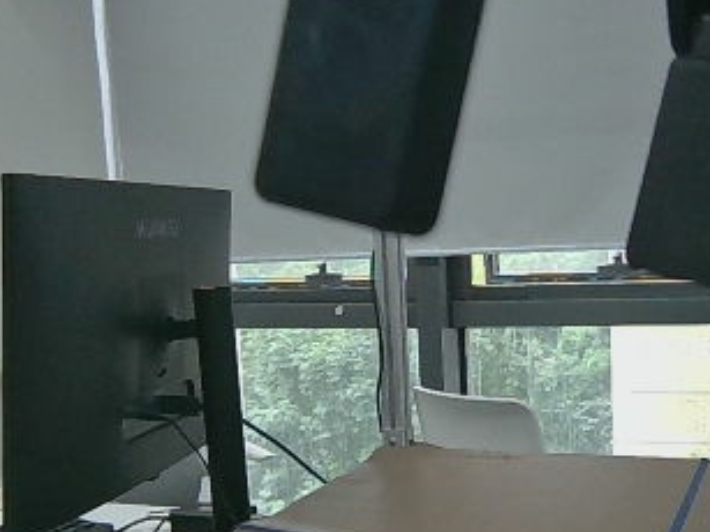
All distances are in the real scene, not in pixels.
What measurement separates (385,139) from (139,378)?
101.5cm

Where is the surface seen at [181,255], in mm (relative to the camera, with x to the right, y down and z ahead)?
(-197, -11, 1242)

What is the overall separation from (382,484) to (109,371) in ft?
1.06

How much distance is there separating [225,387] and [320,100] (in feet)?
3.36

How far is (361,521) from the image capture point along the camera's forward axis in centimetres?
104.6

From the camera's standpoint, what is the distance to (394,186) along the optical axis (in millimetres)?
165

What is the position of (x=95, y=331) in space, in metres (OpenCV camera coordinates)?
(-0.249, 0.064, 1.054)

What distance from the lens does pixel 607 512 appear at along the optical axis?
102.9 cm

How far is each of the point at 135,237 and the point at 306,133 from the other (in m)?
0.98

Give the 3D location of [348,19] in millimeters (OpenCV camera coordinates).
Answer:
(-1, -37, 162)

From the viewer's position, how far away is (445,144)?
0.17 meters

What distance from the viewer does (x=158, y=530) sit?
1.34 metres

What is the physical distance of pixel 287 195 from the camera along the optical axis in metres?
0.19

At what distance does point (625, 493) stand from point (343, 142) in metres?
1.00

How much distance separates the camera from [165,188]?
1.20 m

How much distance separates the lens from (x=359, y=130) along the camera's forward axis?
164 millimetres

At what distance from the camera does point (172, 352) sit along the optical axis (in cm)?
121.2
